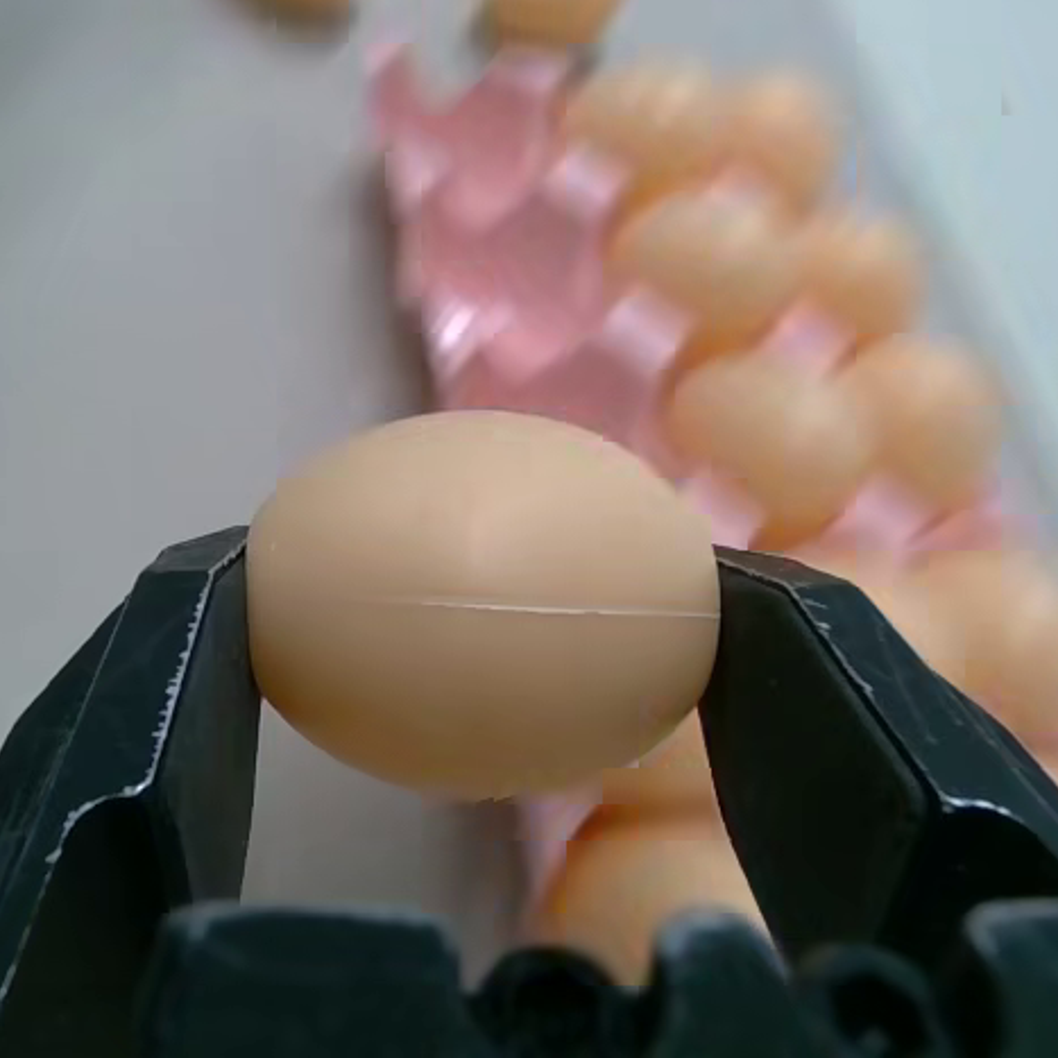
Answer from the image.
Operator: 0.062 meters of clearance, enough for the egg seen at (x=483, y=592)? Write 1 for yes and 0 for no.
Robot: 1
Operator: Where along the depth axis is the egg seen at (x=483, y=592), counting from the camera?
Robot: Roughly 0.079 meters
